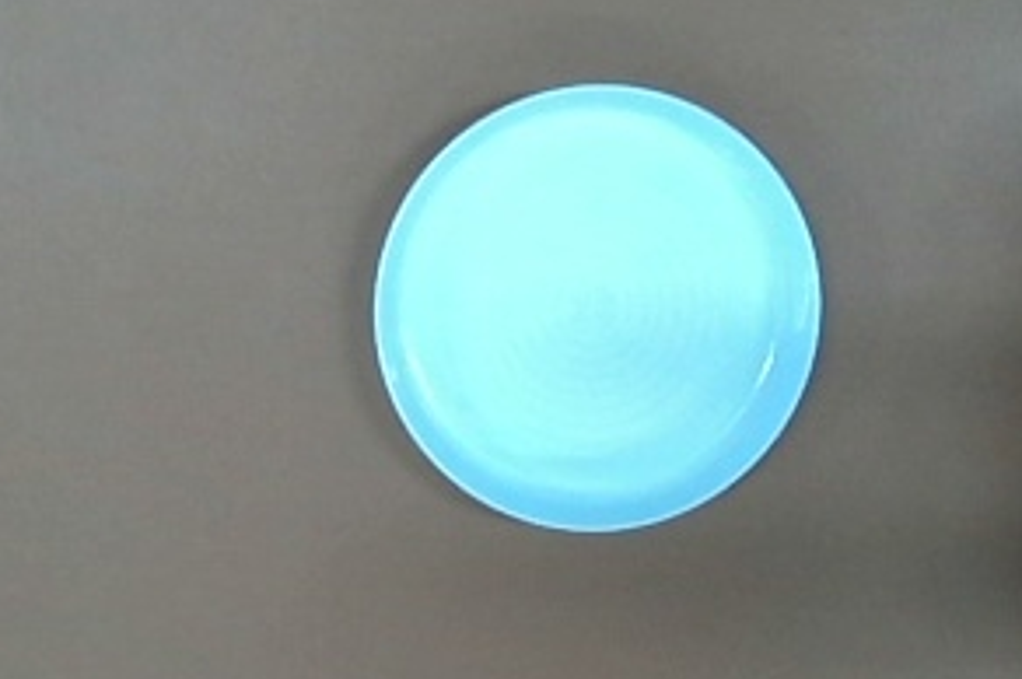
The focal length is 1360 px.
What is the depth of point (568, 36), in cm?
56.6
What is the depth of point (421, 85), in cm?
56.6
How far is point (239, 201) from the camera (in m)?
0.570
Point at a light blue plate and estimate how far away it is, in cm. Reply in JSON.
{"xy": [600, 281], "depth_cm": 57.5}
